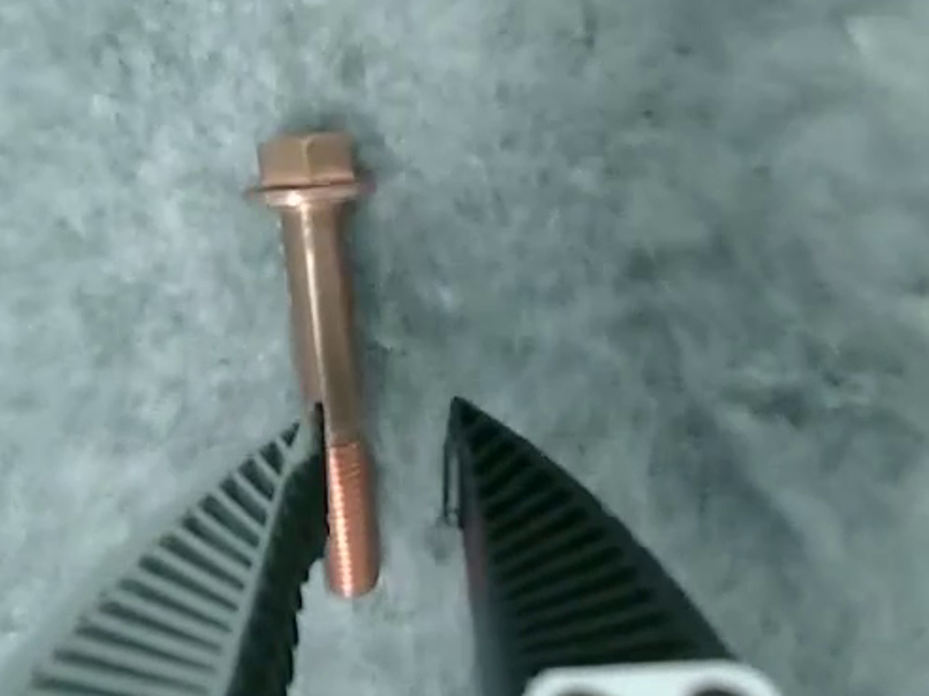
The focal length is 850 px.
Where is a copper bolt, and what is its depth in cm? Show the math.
Position in the image: (309, 180)
Edges: (298, 136), (378, 541)
Apparent span = sqrt((378 - 298)^2 + (541 - 136)^2) = 413 px
Actual span: about 6.7 cm
Depth = focal length * actual span / apparent span = 850 * 6.7 / 413 = 13.8 cm
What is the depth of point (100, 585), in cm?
9.0
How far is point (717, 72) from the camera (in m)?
0.134
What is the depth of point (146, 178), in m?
0.135
